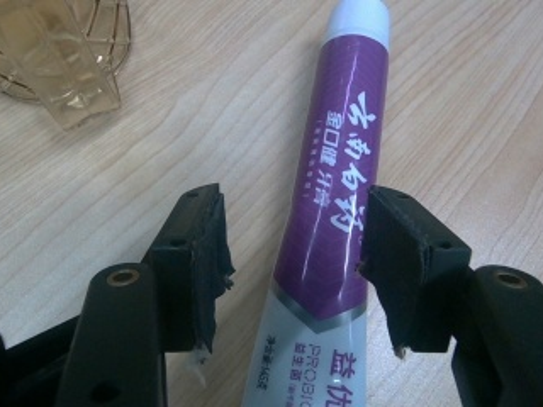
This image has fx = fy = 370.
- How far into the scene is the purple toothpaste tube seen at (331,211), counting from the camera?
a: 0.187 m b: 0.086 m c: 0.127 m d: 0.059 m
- c
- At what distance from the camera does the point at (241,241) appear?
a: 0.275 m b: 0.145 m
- b
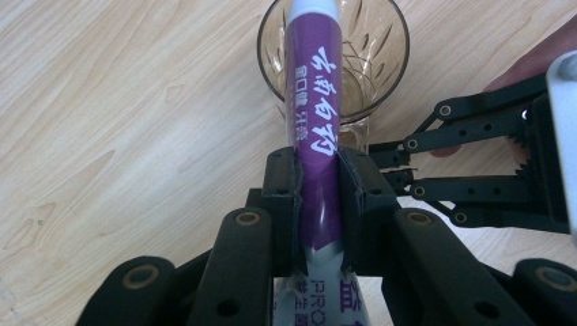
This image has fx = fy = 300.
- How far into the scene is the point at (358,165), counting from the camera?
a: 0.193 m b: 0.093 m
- b
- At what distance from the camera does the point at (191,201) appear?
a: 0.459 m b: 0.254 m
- b
